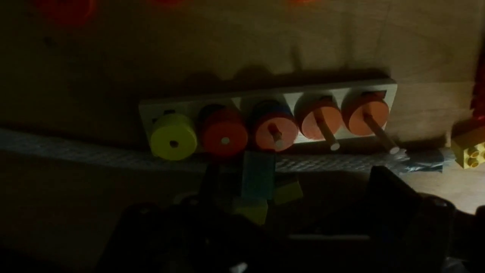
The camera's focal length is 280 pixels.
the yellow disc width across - 3.5 cm
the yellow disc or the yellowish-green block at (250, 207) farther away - The yellowish-green block
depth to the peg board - 22.9 cm
